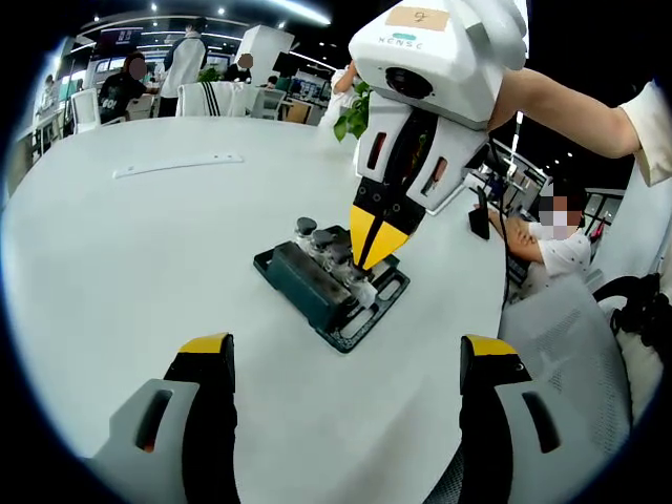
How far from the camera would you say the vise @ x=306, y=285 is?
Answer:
about 0.177 metres
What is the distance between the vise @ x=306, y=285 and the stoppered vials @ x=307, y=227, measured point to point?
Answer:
about 0.053 metres
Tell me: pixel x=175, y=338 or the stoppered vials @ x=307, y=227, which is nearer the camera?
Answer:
pixel x=175, y=338
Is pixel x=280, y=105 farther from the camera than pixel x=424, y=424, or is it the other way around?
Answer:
pixel x=280, y=105
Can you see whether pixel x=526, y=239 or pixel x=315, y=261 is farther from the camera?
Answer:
pixel x=526, y=239
